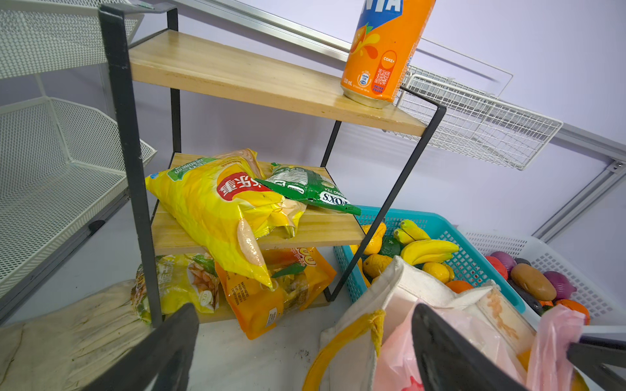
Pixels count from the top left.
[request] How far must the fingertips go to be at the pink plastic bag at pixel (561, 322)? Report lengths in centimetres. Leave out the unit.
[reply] 27.3
